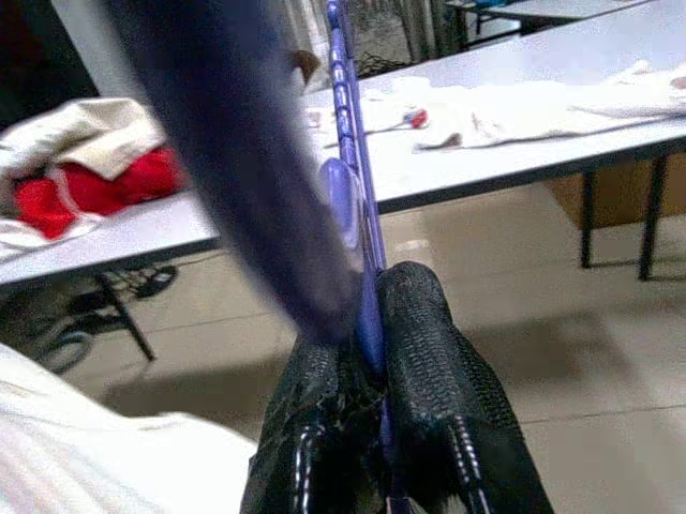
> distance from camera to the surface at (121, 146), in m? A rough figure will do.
Close to 0.58 m.
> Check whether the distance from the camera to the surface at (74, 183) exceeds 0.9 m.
No.
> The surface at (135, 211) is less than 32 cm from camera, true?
No.
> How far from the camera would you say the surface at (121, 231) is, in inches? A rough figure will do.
20 in or so.
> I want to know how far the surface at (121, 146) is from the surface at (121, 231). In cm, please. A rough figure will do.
About 14 cm apart.
